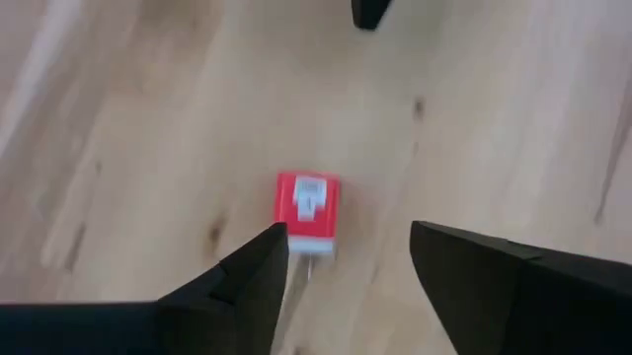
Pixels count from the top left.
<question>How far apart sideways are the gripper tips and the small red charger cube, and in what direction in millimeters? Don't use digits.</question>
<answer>Fifteen millimetres left.</answer>
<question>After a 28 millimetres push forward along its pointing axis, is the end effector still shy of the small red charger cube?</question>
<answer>Yep.</answer>
